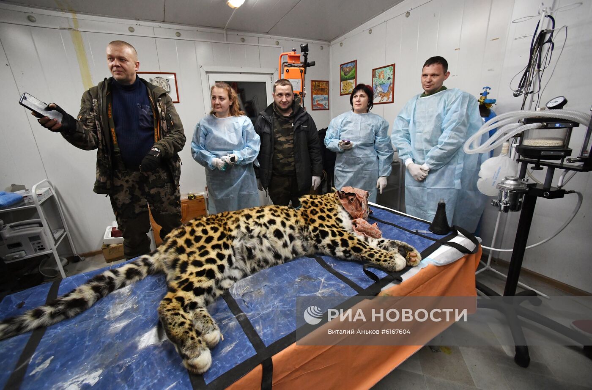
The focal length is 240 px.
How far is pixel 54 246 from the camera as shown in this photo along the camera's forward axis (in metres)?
2.56

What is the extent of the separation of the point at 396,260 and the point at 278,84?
2.20 m

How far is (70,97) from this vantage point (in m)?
2.99

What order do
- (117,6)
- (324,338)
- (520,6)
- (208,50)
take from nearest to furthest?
(324,338) → (520,6) → (117,6) → (208,50)

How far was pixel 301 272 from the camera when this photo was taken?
57.9 inches

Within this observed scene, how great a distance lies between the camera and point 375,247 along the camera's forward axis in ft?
5.40

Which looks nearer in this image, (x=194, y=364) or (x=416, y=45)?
(x=194, y=364)

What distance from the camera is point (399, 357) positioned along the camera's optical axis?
4.50ft

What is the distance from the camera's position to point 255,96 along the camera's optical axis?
4.12 m

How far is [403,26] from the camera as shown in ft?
10.6

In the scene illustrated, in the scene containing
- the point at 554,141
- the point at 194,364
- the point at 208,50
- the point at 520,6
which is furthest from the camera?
the point at 208,50

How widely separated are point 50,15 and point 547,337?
575cm

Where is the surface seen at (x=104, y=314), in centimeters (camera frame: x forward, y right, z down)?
(117, -94, 59)

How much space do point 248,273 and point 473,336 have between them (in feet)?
5.82

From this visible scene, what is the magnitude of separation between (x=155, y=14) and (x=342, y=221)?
347cm

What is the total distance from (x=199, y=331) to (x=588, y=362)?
251cm

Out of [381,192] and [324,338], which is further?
[381,192]

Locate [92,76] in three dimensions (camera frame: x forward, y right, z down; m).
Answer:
(3.04, -2.61, -1.52)

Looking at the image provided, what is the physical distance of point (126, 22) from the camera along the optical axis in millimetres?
3057

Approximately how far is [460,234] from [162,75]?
402cm

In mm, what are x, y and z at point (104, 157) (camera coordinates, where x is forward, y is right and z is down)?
(1906, -1541, -297)

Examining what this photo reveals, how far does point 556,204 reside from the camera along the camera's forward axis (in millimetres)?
2262
